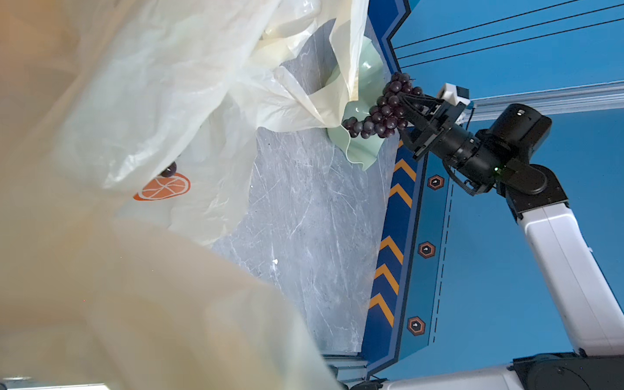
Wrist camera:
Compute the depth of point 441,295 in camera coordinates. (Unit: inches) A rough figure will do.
33 inches.
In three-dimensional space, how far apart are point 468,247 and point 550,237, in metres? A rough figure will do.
0.42 metres.
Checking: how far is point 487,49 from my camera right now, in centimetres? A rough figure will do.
80 centimetres.
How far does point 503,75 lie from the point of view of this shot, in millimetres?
862 millimetres.
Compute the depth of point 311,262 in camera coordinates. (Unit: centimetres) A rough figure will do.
56 centimetres.
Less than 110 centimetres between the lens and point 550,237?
Yes.
